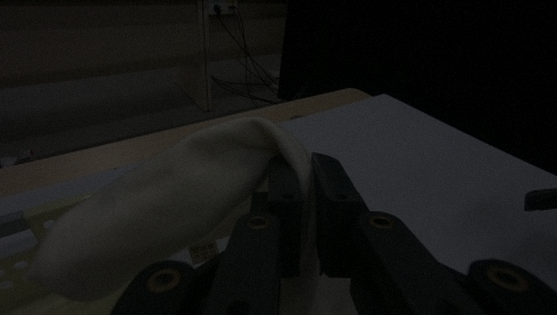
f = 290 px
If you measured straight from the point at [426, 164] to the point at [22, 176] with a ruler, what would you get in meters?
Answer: 0.609
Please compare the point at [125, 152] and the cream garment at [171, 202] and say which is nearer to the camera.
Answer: cream garment at [171, 202]
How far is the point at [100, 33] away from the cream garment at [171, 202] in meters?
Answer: 1.588
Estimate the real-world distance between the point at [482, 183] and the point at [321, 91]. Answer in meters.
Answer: 1.215
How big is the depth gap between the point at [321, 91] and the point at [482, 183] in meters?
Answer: 1.140
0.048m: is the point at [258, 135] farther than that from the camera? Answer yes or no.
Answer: yes
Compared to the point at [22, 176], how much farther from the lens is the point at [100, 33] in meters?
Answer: 0.941
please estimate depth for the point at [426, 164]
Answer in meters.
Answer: 0.474
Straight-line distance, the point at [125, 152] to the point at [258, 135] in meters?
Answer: 0.423
